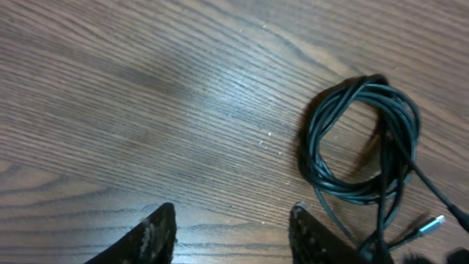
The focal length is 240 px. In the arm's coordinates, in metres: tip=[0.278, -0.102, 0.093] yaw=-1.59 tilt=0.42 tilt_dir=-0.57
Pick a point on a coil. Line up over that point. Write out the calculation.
Coil: pixel (363, 139)
Where the gripper would land: (205, 161)
Offset right in the picture ≈ 0.150 m
Offset up in the picture ≈ 0.016 m
Picture right, in the arm's axes = (cos(yaw), sin(yaw)) = (cos(-1.59), sin(-1.59)) = (-0.019, -1.000)
Picture up, in the arm's axes = (-sin(yaw), cos(yaw)) = (1.000, -0.019)
Move = offset right · picture right + offset up · picture up = 0.150 · (-0.019, -1.000) + 0.016 · (1.000, -0.019) = (0.013, -0.150) m
New position = tip + move = (0.278, -0.102) + (0.013, -0.150) = (0.291, -0.252) m
Distance to move = √(0.013² + (-0.150)²) = 0.151 m
Lined up already (within 0.02 m)? 0.151 ≥ 0.02, so no
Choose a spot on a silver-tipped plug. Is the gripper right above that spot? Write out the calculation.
Silver-tipped plug: pixel (429, 225)
Where the gripper would land: (205, 161)
Offset right in the picture ≈ 0.241 m
Offset up in the picture ≈ -0.079 m
Picture right, in the arm's axes = (cos(yaw), sin(yaw)) = (cos(-1.59), sin(-1.59)) = (-0.019, -1.000)
Picture up, in the arm's axes = (-sin(yaw), cos(yaw)) = (1.000, -0.019)
Move = offset right · picture right + offset up · picture up = 0.241 · (-0.019, -1.000) + (-0.079) · (1.000, -0.019) = (-0.084, -0.239) m
New position = tip + move = (0.278, -0.102) + (-0.084, -0.239) = (0.194, -0.341) m
Distance to move = √((-0.084)² + (-0.239)²) = 0.253 m
Lined up (within 0.02 m)? 0.253 ≥ 0.02, so no
